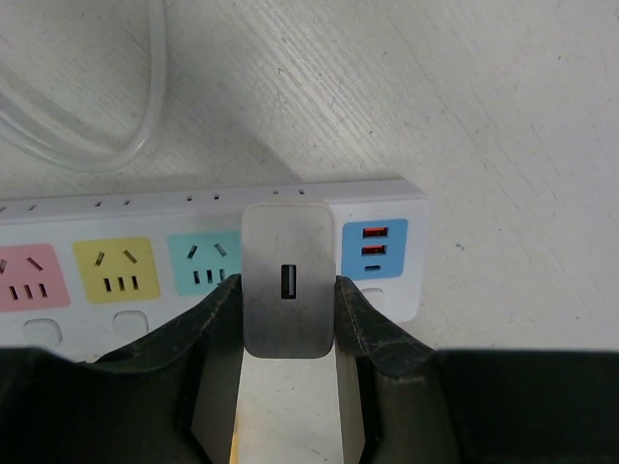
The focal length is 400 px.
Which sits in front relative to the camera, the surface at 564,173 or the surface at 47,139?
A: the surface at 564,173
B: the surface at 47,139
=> B
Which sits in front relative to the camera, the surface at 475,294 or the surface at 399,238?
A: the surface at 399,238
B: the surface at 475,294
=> A
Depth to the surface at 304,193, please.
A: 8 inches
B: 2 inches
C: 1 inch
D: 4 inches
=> A
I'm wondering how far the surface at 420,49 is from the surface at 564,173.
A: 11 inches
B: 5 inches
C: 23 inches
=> B
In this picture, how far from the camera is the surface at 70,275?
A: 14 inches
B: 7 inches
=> B
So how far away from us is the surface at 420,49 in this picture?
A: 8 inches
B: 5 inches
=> A
